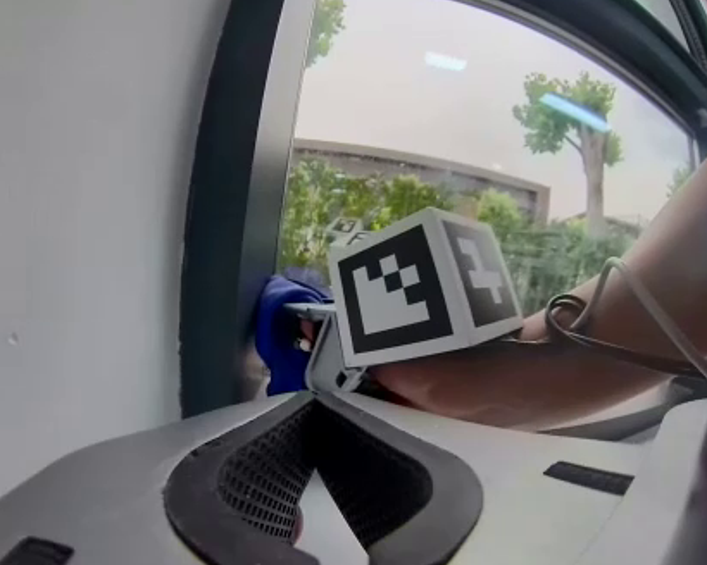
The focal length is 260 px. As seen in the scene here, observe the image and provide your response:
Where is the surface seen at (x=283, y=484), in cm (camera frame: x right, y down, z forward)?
(-2.3, 7.6, 8.2)

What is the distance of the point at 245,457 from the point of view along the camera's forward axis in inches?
2.54

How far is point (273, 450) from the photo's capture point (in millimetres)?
77

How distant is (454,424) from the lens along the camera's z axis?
84 millimetres

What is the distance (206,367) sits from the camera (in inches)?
7.39

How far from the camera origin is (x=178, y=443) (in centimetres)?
6.0

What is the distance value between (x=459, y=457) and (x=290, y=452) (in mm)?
59

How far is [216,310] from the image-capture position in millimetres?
184

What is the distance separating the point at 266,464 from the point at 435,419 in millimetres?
59

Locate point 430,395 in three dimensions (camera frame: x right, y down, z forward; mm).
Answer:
(43, 62, 139)

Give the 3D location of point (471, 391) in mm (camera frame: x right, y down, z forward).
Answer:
(64, 59, 134)

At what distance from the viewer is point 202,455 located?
0.187 feet

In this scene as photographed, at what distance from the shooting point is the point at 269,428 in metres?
0.08

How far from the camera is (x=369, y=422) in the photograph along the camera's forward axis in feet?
0.28
